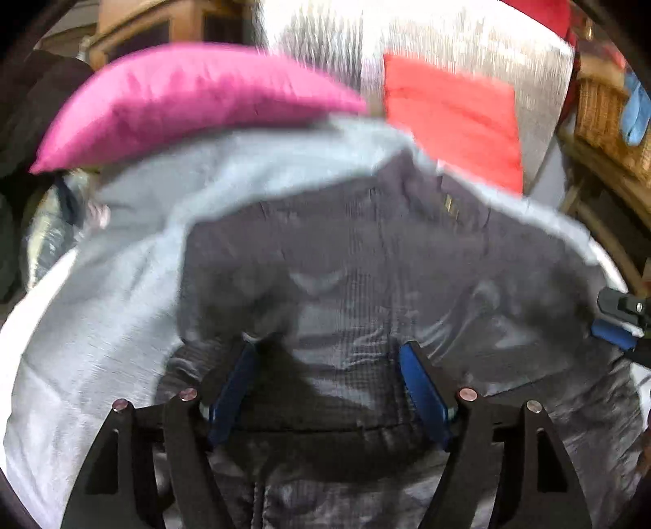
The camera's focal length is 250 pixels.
**how far apart the dark grey quilted jacket at (x=366, y=265) and the pale grey bedcover at (x=122, y=285)
Answer in m.**
around 0.216 m

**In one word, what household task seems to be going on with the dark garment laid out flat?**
Folding

**Range to the dark grey quilted jacket at (x=366, y=265) (m)?**
around 0.176 m

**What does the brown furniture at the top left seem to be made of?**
It seems to be made of wood.

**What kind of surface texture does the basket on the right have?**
A woven texture

